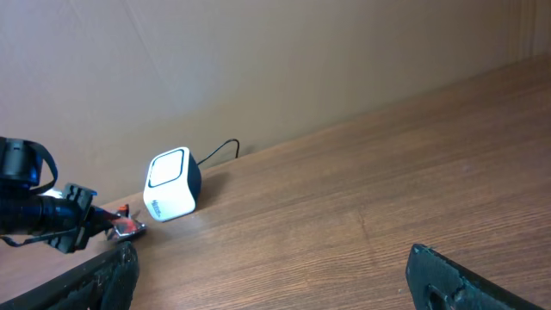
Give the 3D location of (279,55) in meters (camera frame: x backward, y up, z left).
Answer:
(-0.565, 0.199, -0.013)

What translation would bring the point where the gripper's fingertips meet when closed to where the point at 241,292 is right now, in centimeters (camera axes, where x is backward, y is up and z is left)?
(-21.9, -12.1, 3.5)

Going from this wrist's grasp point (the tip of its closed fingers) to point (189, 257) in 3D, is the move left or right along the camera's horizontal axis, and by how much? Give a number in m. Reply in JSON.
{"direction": "left", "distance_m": 0.119}

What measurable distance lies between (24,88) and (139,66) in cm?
26.1

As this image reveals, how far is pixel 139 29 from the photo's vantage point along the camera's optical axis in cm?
54.4

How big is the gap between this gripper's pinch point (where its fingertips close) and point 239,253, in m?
0.296

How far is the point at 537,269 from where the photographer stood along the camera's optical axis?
228 mm

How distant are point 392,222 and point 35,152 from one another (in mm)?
465

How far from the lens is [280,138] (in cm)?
64.7

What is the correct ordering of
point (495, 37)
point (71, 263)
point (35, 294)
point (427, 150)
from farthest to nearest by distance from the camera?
point (495, 37) > point (71, 263) > point (427, 150) > point (35, 294)

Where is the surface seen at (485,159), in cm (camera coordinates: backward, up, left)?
(-35.6, -0.7, -27.4)

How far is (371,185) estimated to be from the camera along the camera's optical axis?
394mm

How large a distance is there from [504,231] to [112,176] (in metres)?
0.757

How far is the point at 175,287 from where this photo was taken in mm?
358

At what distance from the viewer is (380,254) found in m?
0.291

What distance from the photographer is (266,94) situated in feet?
1.972

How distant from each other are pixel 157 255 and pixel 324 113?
1.401ft

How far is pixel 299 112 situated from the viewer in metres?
0.619

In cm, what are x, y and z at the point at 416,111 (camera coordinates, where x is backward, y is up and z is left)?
(-53.1, 8.1, -27.4)

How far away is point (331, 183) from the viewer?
431 mm

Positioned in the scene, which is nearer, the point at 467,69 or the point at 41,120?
the point at 467,69

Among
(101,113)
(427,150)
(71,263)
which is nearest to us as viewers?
(427,150)

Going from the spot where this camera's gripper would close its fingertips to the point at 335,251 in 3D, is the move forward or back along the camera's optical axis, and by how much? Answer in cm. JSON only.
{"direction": "forward", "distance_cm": 22.1}

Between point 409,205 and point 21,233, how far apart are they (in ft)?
1.616

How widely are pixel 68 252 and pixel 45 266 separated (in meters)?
0.177

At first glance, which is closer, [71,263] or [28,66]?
[71,263]

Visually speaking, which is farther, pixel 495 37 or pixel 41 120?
pixel 41 120
